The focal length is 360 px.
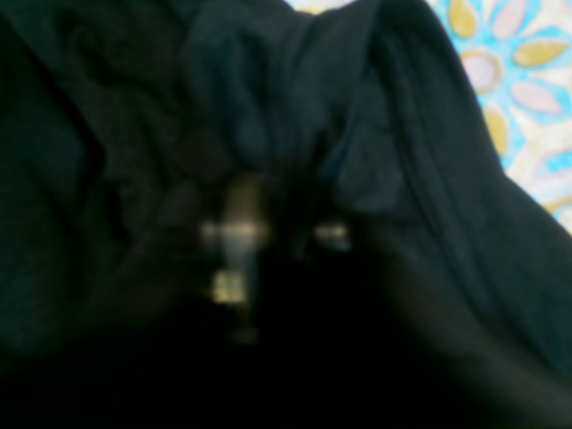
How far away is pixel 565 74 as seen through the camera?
0.11m

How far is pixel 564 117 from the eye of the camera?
0.366 feet

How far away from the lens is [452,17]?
0.387 feet

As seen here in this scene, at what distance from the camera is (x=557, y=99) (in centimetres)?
11.2

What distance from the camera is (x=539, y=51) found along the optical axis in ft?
0.38

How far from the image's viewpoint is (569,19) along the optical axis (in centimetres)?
11.5

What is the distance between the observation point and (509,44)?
0.380 feet

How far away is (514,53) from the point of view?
0.12m
